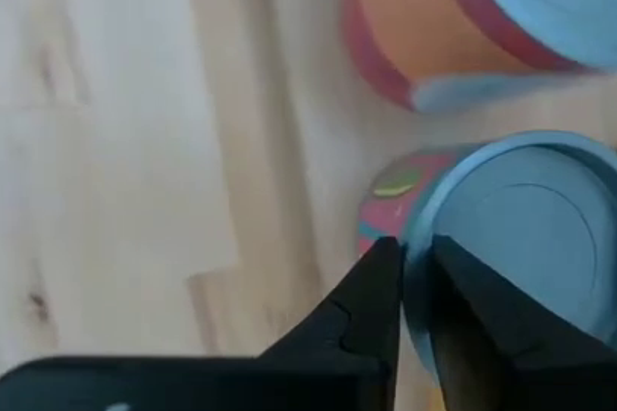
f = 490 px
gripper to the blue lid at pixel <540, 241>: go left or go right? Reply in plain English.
Right.
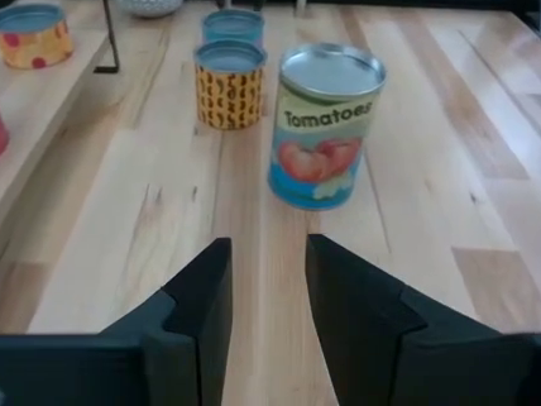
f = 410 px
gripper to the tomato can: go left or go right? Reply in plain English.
Right.
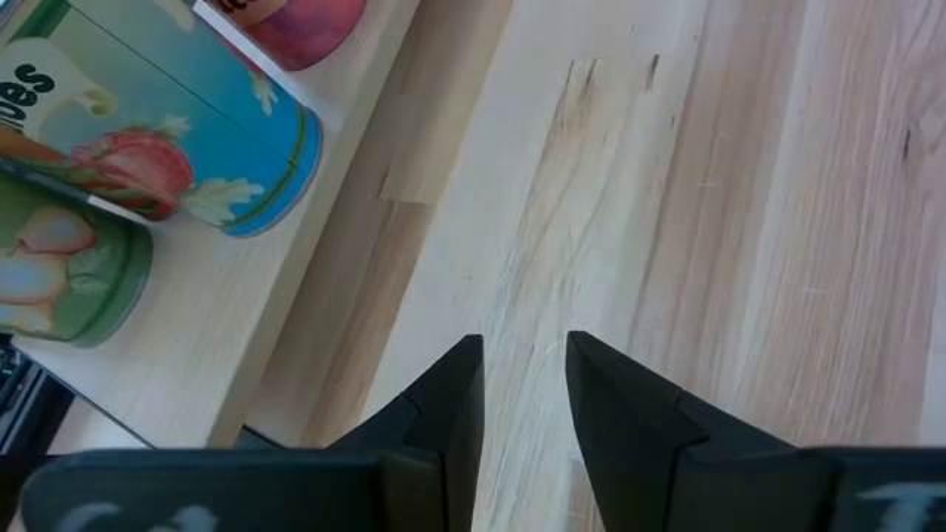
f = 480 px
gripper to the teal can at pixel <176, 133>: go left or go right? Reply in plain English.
Left.
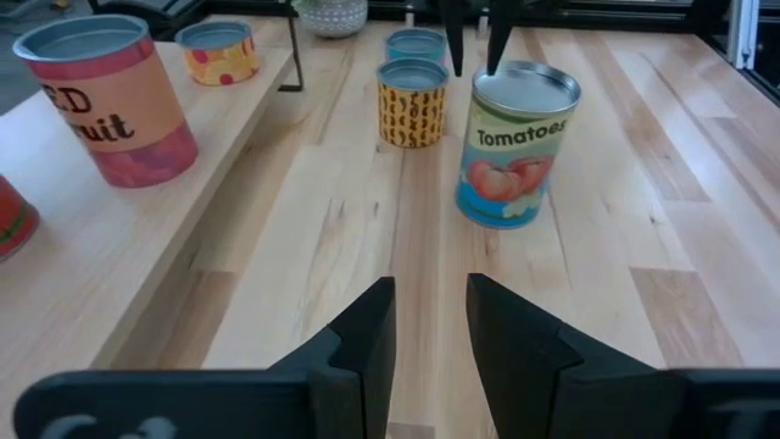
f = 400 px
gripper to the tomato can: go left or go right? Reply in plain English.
Right.
